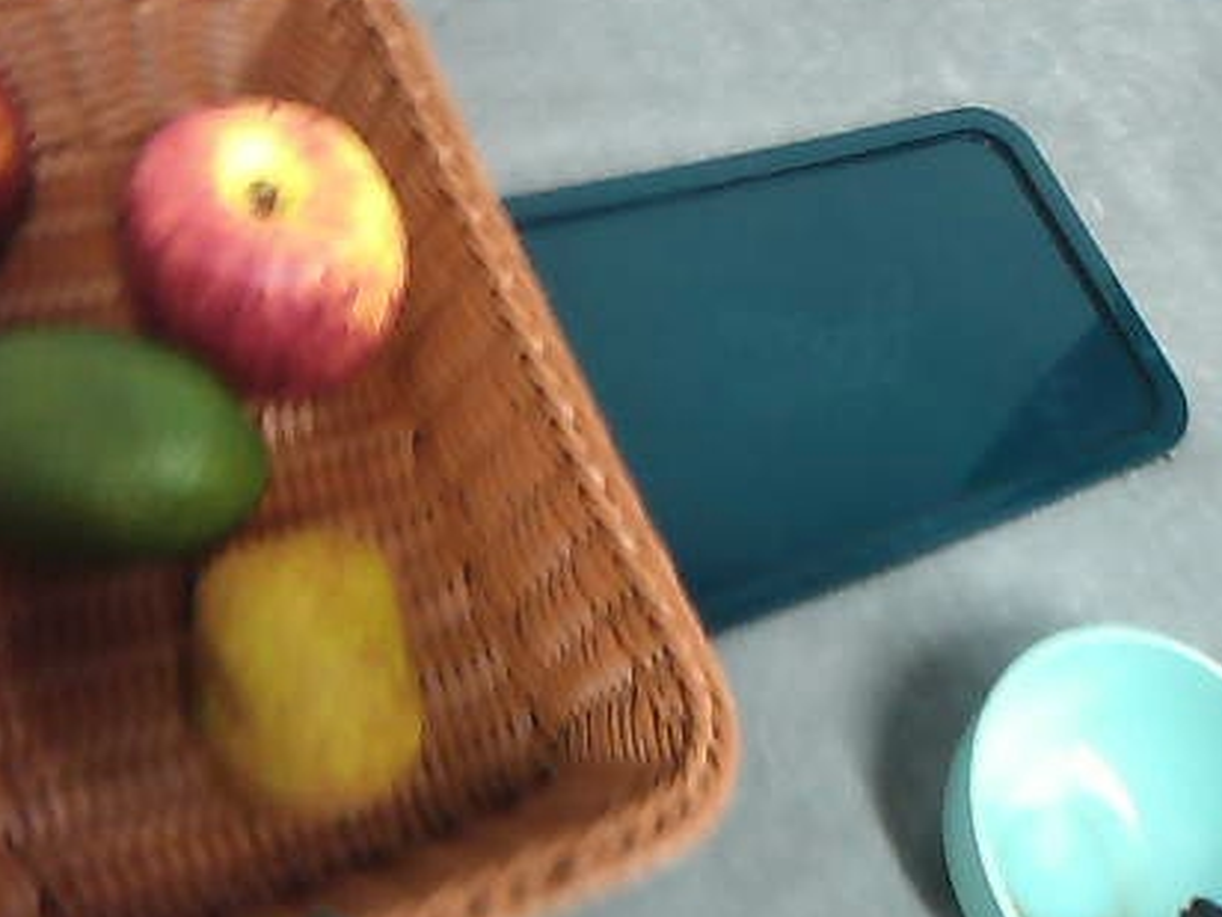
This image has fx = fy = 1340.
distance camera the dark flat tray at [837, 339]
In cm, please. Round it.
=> That's 48 centimeters.
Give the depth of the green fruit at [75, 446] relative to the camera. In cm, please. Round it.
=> Maybe 31 centimeters.
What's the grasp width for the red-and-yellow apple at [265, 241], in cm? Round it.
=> 7 centimeters or so.
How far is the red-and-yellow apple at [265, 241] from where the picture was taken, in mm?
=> Roughly 335 millimeters.
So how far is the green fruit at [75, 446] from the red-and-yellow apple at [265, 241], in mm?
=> 68 millimeters or so.
